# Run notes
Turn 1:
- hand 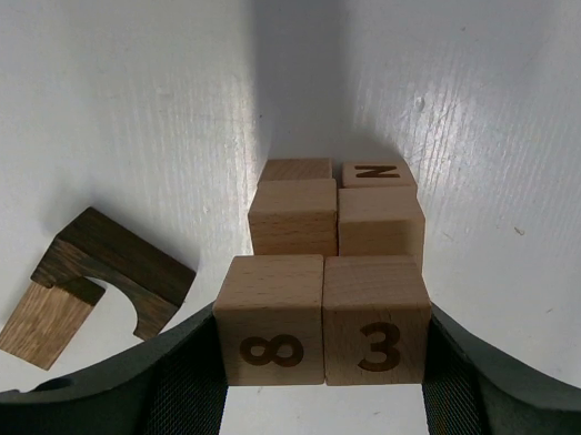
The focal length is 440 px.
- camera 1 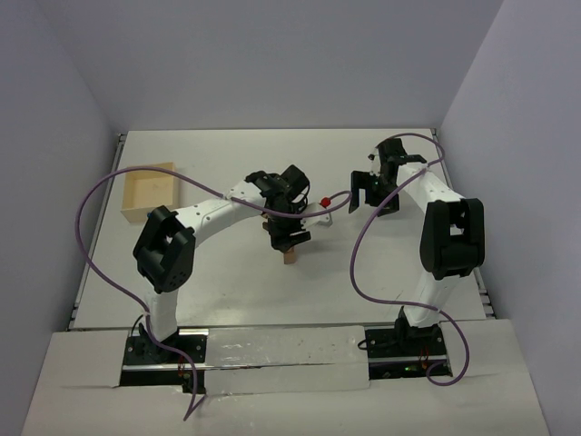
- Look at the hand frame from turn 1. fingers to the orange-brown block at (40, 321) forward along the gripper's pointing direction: 1 in.
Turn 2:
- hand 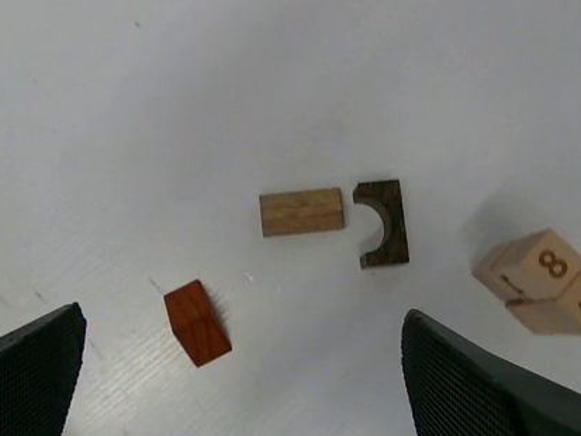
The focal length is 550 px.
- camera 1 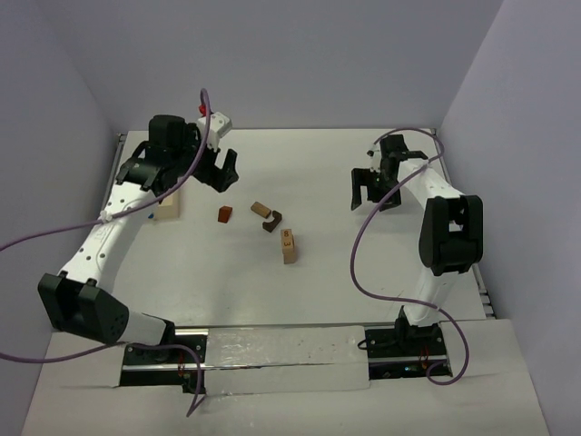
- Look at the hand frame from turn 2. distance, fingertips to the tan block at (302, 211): 10 in.
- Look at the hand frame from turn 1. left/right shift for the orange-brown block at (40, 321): 6 in left.
